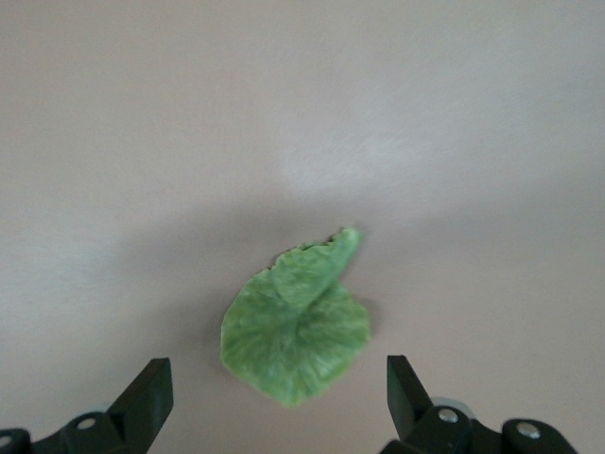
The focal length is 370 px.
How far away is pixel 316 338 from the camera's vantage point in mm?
296

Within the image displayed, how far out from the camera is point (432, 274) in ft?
0.95

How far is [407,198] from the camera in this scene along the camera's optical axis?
0.937 ft

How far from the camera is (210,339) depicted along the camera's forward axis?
300 mm

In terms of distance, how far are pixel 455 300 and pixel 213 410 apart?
22.0 centimetres

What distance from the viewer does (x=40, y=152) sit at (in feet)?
0.95

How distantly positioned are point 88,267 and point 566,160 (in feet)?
1.28

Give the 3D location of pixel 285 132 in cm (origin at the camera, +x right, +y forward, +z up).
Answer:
(-1.5, 28.3, 7.4)

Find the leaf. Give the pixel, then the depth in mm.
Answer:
[298,336], 296 mm

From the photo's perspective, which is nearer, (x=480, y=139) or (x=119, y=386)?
(x=480, y=139)

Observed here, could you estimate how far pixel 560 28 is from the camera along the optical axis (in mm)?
271

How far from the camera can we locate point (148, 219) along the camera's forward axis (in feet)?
0.96

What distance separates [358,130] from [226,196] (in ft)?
0.38

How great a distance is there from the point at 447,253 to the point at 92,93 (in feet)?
1.01

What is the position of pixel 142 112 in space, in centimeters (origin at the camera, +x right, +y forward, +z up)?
(-12.7, 28.5, 9.1)

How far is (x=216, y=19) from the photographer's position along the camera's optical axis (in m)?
0.28
